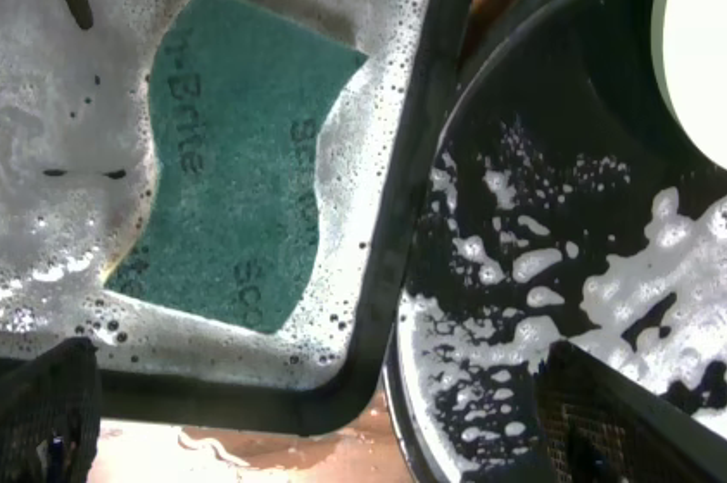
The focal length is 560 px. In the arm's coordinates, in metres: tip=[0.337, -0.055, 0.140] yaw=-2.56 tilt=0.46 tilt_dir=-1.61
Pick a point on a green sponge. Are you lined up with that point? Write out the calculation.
Green sponge: at (252, 75)
Spot straight below the gripper: (227, 239)
Error right in the image ≈ 0.008 m
Error up in the image ≈ 0.060 m
Image right, in the arm's axes = (cos(yaw), sin(yaw)) = (cos(-2.56), sin(-2.56)) = (-0.836, -0.549)
Image up, in the arm's axes = (-sin(yaw), cos(yaw)) = (0.549, -0.836)
Move = error right × image right + error up × image up = 0.008 × (-0.836, -0.549) + 0.060 × (0.549, -0.836) = (0.026, -0.055) m
New position = tip + move = (0.337, -0.055) + (0.026, -0.055) = (0.363, -0.110) m
Length of the move = √(0.026² + (-0.055)²) = 0.061 m
Lined up (within 0.02 m)? 0.061 ≥ 0.02, so no
